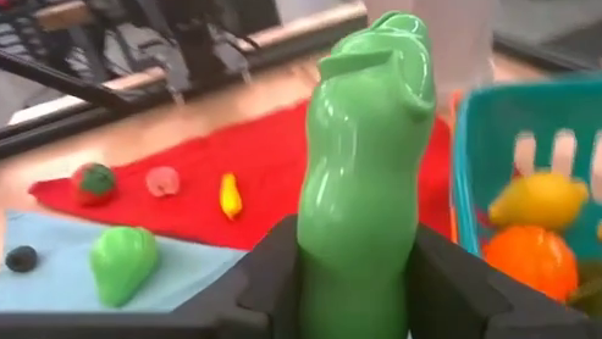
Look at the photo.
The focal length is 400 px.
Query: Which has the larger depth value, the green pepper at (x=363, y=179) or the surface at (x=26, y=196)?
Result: Checking the green pepper at (x=363, y=179) against the surface at (x=26, y=196), the farther from the camera turns out to be the surface at (x=26, y=196).
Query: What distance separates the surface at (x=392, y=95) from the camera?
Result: The depth at the surface at (x=392, y=95) is 8.3 centimetres.
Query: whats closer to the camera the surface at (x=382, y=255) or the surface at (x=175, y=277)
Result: Of the surface at (x=382, y=255) and the surface at (x=175, y=277), the shallower in depth is the surface at (x=382, y=255).
